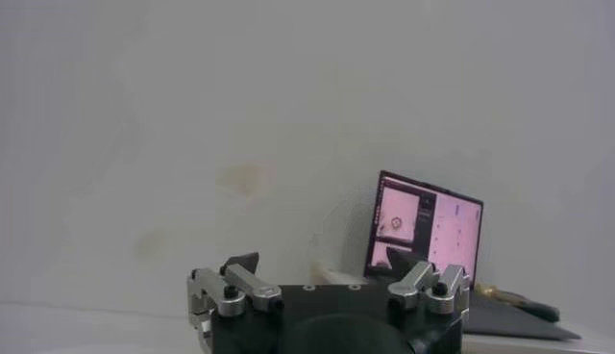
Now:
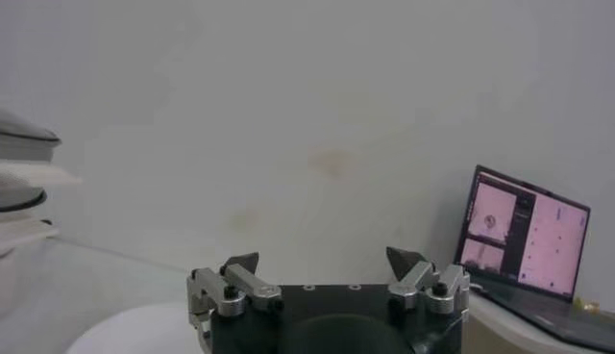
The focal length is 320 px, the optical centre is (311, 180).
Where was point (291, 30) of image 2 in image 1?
[188, 44]
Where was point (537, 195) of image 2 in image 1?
[437, 194]
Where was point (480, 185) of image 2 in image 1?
[385, 189]
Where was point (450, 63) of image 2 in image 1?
[352, 75]
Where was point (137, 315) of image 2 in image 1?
out of view
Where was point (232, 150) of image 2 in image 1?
[129, 171]
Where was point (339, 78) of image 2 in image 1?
[242, 92]
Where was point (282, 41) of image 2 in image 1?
[178, 56]
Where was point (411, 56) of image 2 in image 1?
[314, 68]
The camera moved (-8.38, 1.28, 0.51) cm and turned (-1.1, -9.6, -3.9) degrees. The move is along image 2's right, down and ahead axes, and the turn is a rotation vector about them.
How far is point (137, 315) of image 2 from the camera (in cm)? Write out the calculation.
Same point in image 1: out of view, so can't triangulate
Estimated depth ≈ 43.0 cm
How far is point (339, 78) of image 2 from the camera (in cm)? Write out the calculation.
Same point in image 1: (242, 92)
Lens distortion: small
Corrected for the turn = (242, 92) rotated by (1.1, 9.6, 3.9) degrees = (303, 85)
Parallax in x = 303 - 339 = -36 px
Pixels from centre = 303 - 311 = -8 px
Depth = (focal length × move right - pixels from centre × move ahead) / parallax = (320 × (-8.38) - (-8) × 0.51) / (-36) = (-2681.6 - (-4.08)) / (-36) = -2677.52 / (-36) = 74.4 cm
